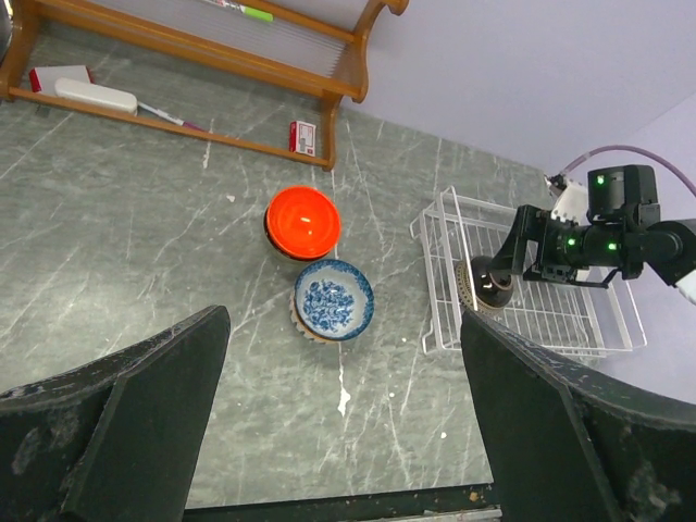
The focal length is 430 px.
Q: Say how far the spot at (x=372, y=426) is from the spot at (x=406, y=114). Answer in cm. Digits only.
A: 62.8
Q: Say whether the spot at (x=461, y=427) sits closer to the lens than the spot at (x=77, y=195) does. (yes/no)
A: no
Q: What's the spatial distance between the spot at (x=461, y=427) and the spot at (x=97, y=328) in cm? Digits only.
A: 55.5
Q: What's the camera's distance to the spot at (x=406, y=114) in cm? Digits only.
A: 90.3
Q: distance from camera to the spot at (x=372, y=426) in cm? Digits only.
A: 62.6
